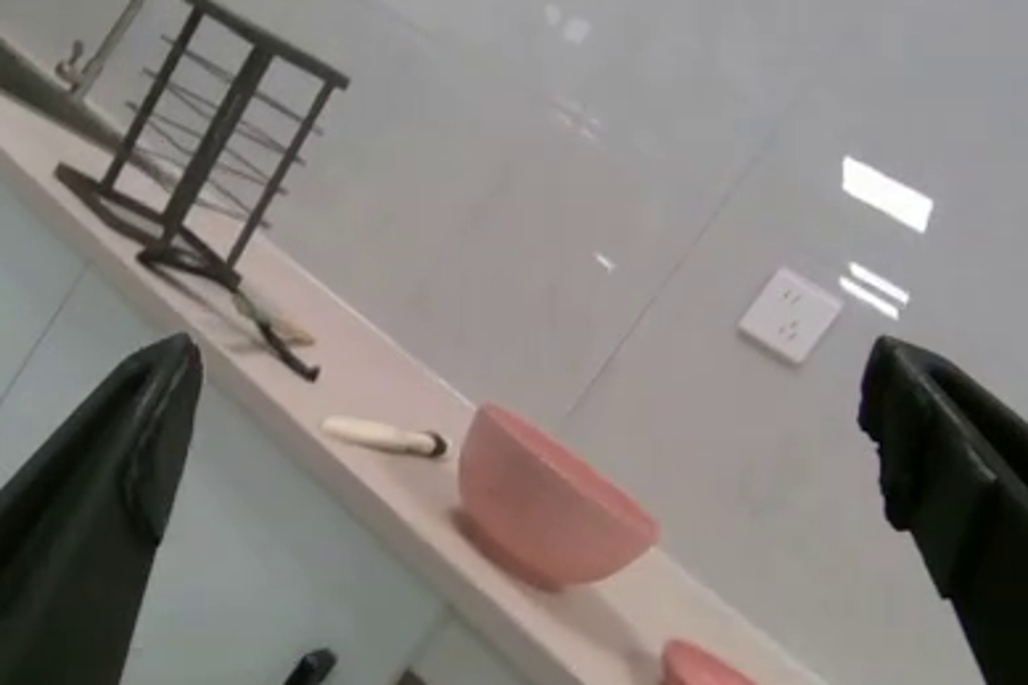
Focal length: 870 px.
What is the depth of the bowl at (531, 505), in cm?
53.6
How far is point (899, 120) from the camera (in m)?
1.001
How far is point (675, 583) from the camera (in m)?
0.892
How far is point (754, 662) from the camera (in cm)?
81.1
